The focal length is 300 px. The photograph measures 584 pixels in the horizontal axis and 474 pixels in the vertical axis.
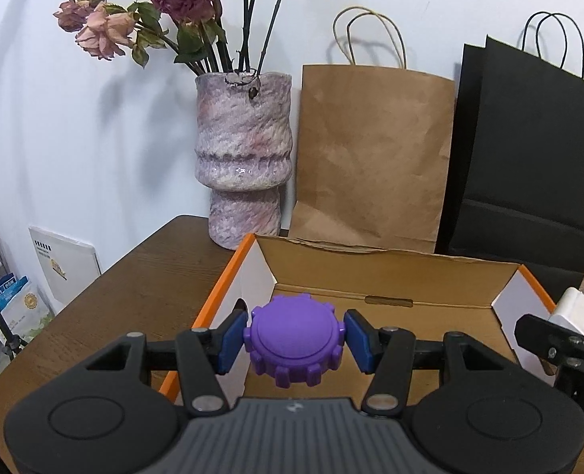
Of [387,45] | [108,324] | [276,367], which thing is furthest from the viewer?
[387,45]

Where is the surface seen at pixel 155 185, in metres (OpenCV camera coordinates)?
(-0.274, -0.104, 0.551)

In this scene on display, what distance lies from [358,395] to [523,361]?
191mm

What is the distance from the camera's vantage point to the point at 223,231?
0.410 meters

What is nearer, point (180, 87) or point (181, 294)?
point (181, 294)

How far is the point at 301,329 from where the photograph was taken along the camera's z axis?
139 mm

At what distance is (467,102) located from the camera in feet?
0.971

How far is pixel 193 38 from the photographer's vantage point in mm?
298

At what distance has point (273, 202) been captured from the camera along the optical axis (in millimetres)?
420

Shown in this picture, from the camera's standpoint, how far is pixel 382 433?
0.048m

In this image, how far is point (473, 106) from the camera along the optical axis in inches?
10.86

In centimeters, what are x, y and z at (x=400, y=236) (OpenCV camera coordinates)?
(14.3, -0.1, 37.6)

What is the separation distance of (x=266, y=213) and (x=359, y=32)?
11.70 inches

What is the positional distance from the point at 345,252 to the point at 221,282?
5.49 inches

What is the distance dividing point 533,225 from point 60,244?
112.1cm

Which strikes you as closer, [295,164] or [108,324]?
[108,324]

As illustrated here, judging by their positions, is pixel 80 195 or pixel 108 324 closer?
pixel 108 324

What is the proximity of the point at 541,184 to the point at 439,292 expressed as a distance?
193mm

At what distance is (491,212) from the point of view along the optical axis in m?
0.302

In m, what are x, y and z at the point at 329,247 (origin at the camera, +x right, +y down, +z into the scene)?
(0.040, 0.011, 0.313)

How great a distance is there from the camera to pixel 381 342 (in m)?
0.109

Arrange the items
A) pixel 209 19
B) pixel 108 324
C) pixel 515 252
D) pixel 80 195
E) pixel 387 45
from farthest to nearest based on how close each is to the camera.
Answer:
pixel 80 195 → pixel 387 45 → pixel 515 252 → pixel 108 324 → pixel 209 19

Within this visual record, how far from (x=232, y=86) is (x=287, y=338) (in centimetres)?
28.6
